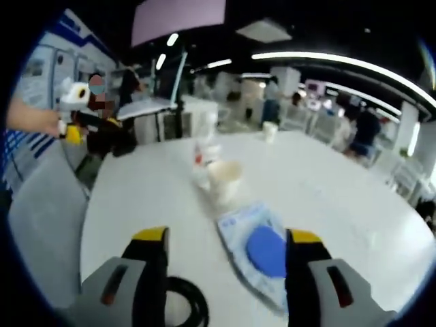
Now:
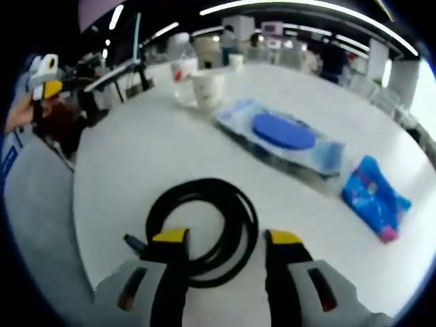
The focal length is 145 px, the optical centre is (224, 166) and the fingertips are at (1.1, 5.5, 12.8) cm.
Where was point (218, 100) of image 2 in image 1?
[229, 199]
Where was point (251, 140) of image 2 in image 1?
[236, 262]
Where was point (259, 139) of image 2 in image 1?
[246, 260]
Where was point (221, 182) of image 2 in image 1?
[198, 292]
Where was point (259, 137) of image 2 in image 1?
[247, 257]
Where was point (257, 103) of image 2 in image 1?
[264, 211]
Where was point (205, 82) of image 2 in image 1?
[218, 183]
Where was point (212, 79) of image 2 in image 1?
[226, 183]
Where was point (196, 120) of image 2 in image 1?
[202, 215]
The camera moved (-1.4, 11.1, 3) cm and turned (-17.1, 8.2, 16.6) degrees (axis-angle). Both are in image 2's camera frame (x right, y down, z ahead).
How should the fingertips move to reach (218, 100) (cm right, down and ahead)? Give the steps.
Same point in image 1: (229, 199)
Lens distortion: too large to triangulate
Estimated depth ≈ 26.6 cm
Right of the camera ≈ -1.2 cm
Down from the camera ≈ -13.1 cm
From the fingertips = (right, down, depth) - fingertips = (-1.2, -13.1, 26.6) - (1.1, 5.5, 12.8) = (-2.3, -18.6, 13.8) cm
Between the fingers? no
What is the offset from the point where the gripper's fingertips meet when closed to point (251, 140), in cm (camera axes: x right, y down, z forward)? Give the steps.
Same point in image 1: (236, 262)
Lens distortion: too large to triangulate
Estimated depth ≈ 18.5 cm
Right of the camera ≈ 3.6 cm
Down from the camera ≈ -3.4 cm
From the fingertips = (right, down, depth) - fingertips = (3.6, -3.4, 18.5) - (1.1, 5.5, 12.8) = (2.5, -8.9, 5.7) cm
Between the fingers? no
